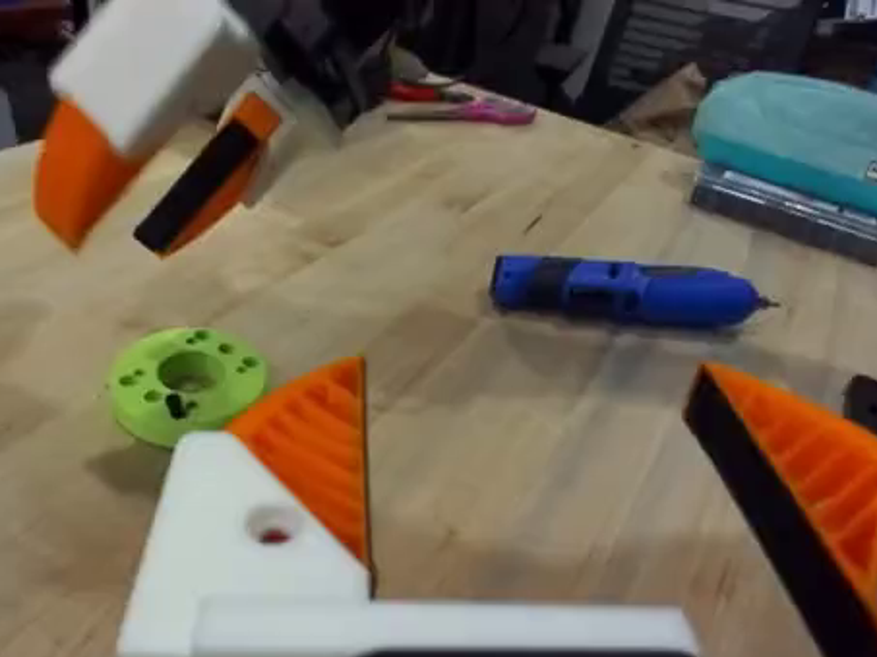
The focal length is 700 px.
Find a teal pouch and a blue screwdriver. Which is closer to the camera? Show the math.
Teal pouch: pixel (827, 125), depth ~ 70.3 cm
Blue screwdriver: pixel (622, 289), depth ~ 51.9 cm
Compare the depths: 51.9 < 70.3
Closer: blue screwdriver
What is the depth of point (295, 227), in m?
0.596
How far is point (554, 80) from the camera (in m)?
1.539
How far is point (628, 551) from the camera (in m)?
0.366
